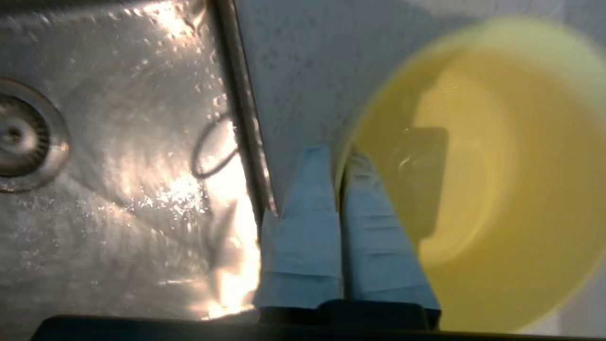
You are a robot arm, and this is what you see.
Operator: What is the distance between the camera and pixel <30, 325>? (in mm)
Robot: Around 346 mm
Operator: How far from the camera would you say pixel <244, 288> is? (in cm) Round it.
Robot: Around 37 cm
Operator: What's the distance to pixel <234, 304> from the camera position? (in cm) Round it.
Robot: Around 37 cm
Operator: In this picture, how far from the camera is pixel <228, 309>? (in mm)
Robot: Around 371 mm
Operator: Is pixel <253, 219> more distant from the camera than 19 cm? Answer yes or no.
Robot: Yes
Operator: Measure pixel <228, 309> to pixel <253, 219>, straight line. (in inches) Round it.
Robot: Around 5 in
